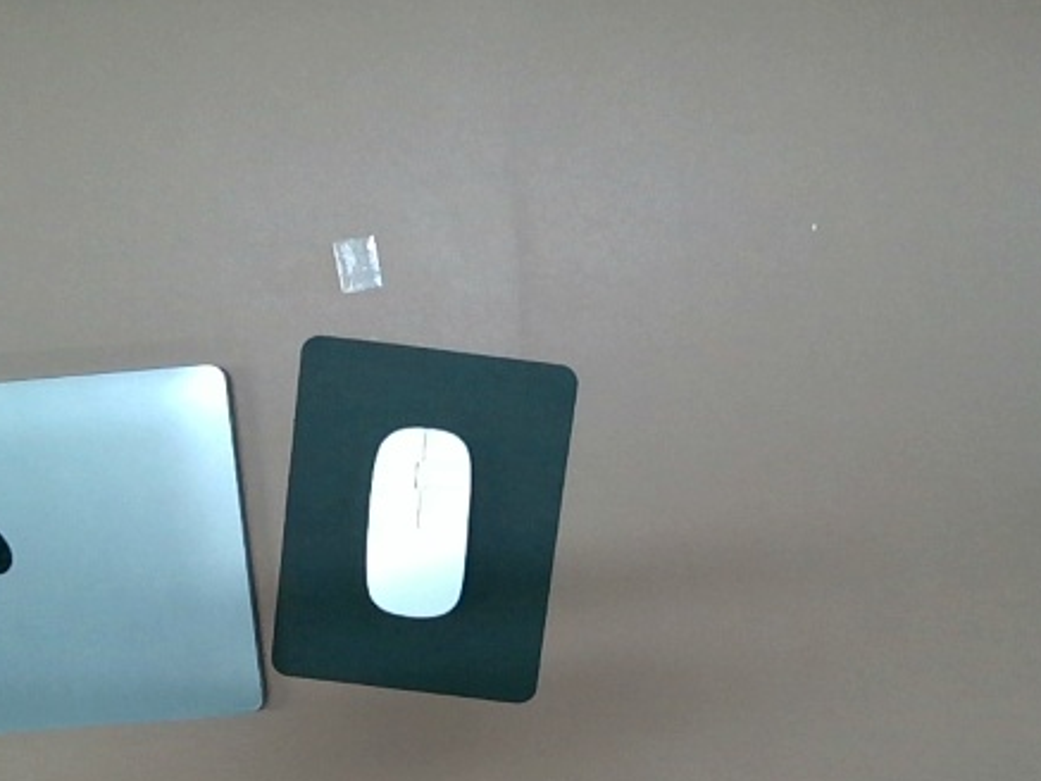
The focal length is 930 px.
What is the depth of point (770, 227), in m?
0.529
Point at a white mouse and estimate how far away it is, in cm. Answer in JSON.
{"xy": [420, 484], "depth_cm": 54.8}
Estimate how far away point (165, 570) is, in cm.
54.7
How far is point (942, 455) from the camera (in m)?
0.546
